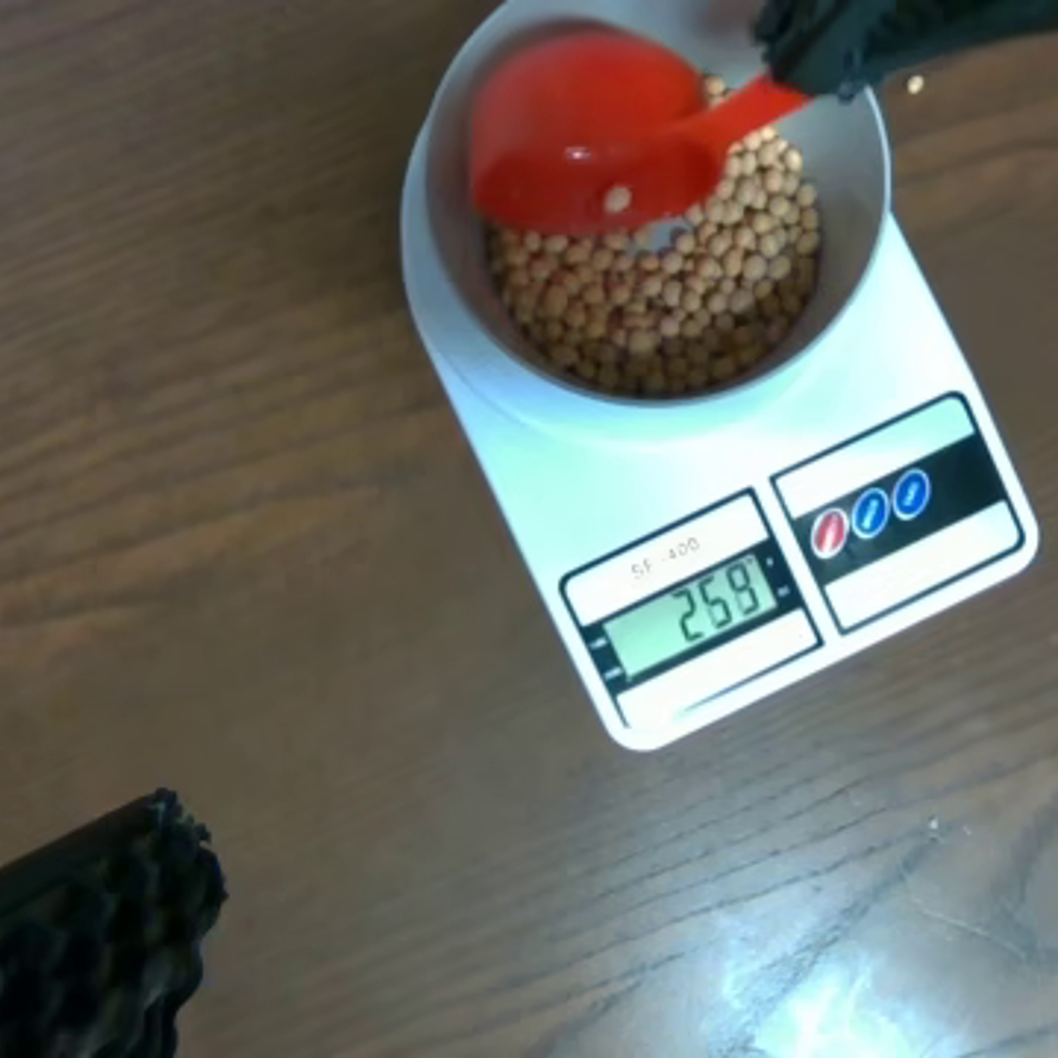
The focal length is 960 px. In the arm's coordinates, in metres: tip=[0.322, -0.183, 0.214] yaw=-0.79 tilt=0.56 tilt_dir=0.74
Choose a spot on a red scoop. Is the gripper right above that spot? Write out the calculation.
Red scoop: pixel (598, 133)
Going straight down, the gripper lands at: (647, 707)
Offset right in the image ≈ -0.013 m
Offset up in the image ≈ 0.138 m
Image right, in the arm's axes = (cos(yaw), sin(yaw)) = (cos(-0.79), sin(-0.79)) = (0.704, -0.710)
Image up, in the arm's axes = (-sin(yaw), cos(yaw)) = (0.710, 0.704)
Move = offset right * image right + offset up * image up = -0.013 * (0.704, -0.710) + 0.138 * (0.710, 0.704) = (0.089, 0.106) m
New position = tip + move = (0.322, -0.183) + (0.089, 0.106) = (0.411, -0.077) m
Distance to move = sqrt(0.089^2 + 0.106^2) = 0.138 m
Lined up (within 0.02 m)? 0.138 >= 0.02, so no
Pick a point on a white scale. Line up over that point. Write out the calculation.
White scale: pixel (756, 524)
Going straight down, the gripper lands at: (647, 707)
Offset right in the image ≈ 0.034 m
Offset up in the image ≈ 0.057 m
Image right, in the arm's axes = (cos(yaw), sin(yaw)) = (cos(-0.79), sin(-0.79)) = (0.704, -0.710)
Image up, in the arm's axes = (-sin(yaw), cos(yaw)) = (0.710, 0.704)
Move = offset right * image right + offset up * image up = 0.034 * (0.704, -0.710) + 0.057 * (0.710, 0.704) = (0.064, 0.016) m
New position = tip + move = (0.322, -0.183) + (0.064, 0.016) = (0.386, -0.167) m
Distance to move = sqrt(0.064^2 + 0.016^2) = 0.066 m
Lined up before moving (within 0.02 m)? 0.066 >= 0.02, so no
